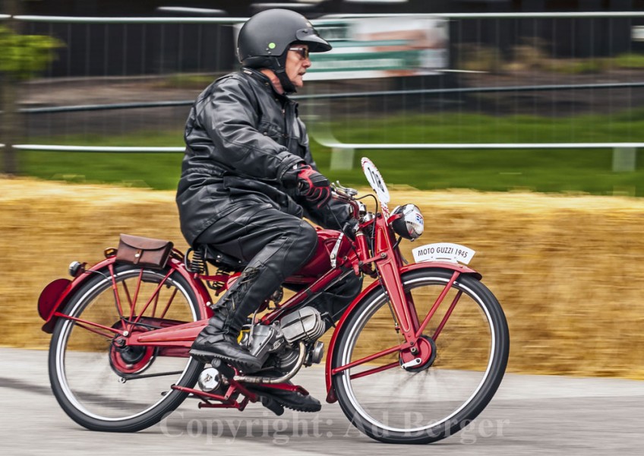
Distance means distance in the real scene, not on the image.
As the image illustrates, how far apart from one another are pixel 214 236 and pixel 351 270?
64 cm

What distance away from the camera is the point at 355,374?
36.1 ft

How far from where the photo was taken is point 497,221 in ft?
45.9

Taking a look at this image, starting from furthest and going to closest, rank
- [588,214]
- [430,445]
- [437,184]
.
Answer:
[437,184] → [588,214] → [430,445]

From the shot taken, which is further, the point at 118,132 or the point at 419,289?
the point at 118,132

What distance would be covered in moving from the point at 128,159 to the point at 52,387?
8.18m

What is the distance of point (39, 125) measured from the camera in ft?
63.6

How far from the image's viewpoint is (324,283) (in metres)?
11.1

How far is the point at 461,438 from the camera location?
36.2ft

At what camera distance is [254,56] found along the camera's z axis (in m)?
11.2

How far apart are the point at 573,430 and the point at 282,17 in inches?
91.7

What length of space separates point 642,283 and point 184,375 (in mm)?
3609

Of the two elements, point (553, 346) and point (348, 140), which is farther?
point (348, 140)

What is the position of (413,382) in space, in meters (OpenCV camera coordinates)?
(0.41, 0.69, 10.98)

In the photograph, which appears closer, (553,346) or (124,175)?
(553,346)

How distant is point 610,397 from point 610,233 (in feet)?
4.21

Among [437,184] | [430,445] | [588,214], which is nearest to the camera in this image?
[430,445]

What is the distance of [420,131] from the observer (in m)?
18.9

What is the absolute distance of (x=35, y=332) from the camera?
15.2m

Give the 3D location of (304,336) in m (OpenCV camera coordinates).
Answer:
(-0.08, 0.48, 10.99)

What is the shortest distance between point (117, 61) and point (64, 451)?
30.6 feet

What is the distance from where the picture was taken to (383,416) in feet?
35.9

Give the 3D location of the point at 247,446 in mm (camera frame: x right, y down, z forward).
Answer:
(-327, 956, 10805)
